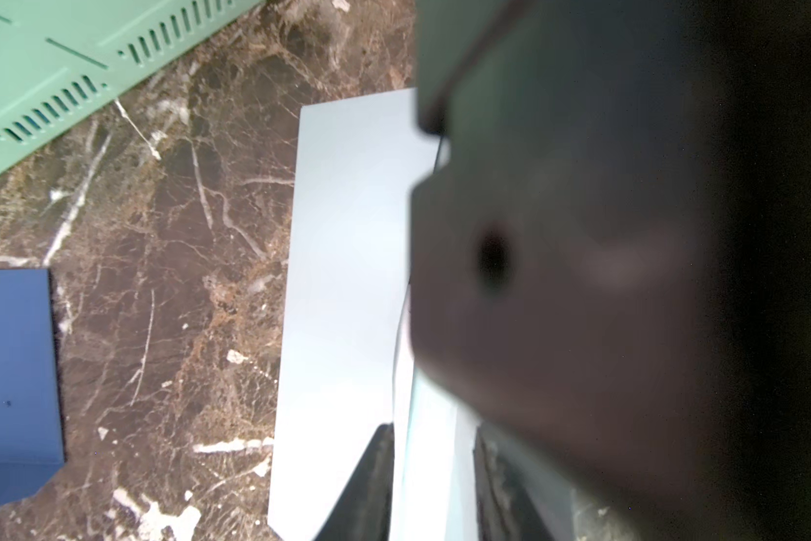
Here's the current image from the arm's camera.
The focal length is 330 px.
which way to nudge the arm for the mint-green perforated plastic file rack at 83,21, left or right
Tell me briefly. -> My answer: left.
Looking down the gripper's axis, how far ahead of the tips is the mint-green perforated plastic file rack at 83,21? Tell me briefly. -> It's 0.092 m.
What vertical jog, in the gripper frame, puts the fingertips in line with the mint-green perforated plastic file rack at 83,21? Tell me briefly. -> It's 0.105 m up.
